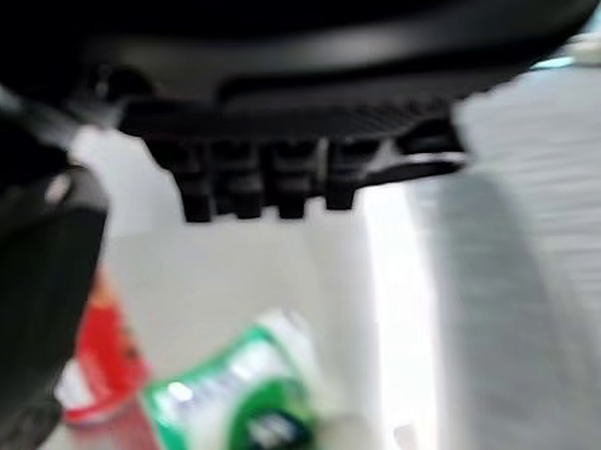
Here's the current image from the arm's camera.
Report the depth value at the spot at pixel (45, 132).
Roughly 5.8cm from the viewpoint.
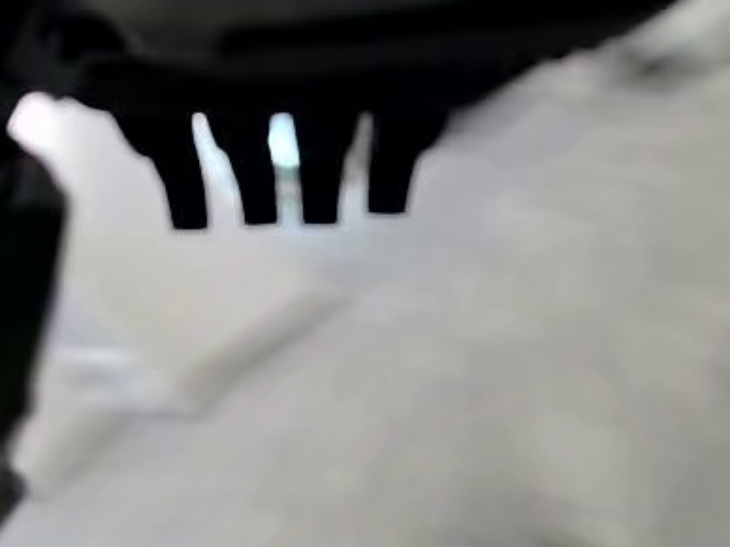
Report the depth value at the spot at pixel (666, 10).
Roughly 6.1cm from the viewpoint.
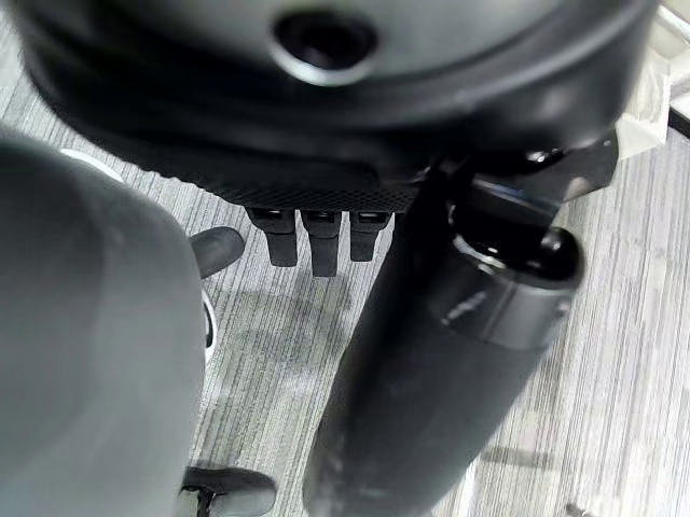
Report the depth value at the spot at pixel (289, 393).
Roughly 57.5cm from the viewpoint.
